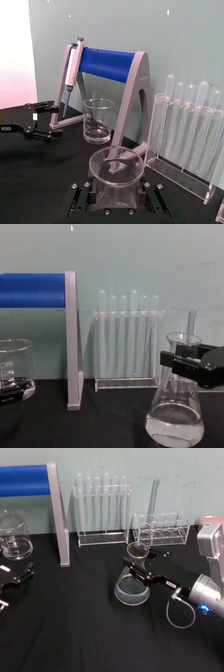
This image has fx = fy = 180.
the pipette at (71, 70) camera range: 0.510 metres
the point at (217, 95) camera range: 0.325 metres
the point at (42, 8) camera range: 0.819 metres
